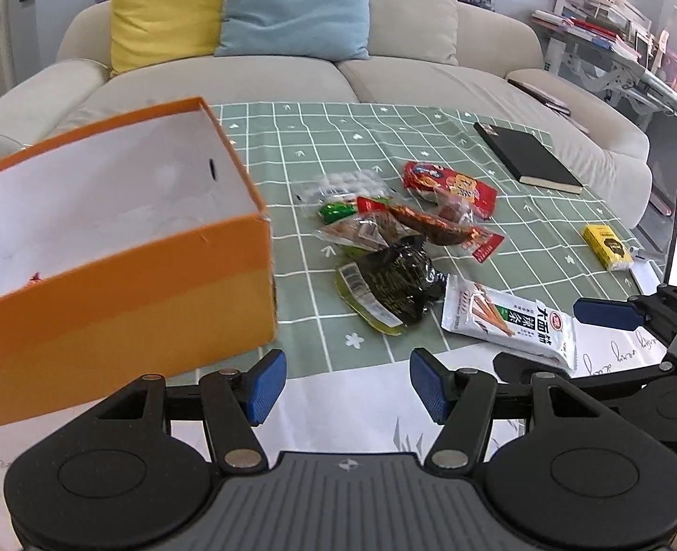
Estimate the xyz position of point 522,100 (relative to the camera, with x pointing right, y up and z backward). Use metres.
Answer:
(0.524, 0.500, -0.818)

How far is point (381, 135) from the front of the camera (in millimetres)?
525

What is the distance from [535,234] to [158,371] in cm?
42.0

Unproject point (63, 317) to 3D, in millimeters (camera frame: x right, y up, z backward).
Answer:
(-145, -23, -143)

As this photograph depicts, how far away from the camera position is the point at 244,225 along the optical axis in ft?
0.556

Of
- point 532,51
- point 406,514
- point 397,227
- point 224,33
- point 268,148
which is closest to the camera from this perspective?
point 406,514

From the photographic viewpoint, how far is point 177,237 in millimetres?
154

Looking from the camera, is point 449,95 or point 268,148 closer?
point 268,148

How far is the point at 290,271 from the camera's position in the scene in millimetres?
305

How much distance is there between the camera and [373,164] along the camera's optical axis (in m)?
0.451

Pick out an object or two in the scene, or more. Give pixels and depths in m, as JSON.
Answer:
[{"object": "black notebook", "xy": [527, 156], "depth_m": 0.523}, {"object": "yellow pack", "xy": [605, 245], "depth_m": 0.361}, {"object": "white packet", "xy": [507, 318], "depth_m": 0.275}, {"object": "red packet", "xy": [449, 186], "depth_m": 0.382}, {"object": "green checked cloth", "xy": [393, 131], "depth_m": 0.542}, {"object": "open orange box", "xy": [125, 259], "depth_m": 0.145}]

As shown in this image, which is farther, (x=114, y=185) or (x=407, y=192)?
(x=407, y=192)

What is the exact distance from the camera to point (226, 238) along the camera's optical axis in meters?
0.169

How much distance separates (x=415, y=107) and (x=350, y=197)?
1.304 feet

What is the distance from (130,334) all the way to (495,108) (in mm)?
854

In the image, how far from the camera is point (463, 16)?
1003 mm

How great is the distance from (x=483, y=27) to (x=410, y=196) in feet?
3.885

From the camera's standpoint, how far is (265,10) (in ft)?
2.502
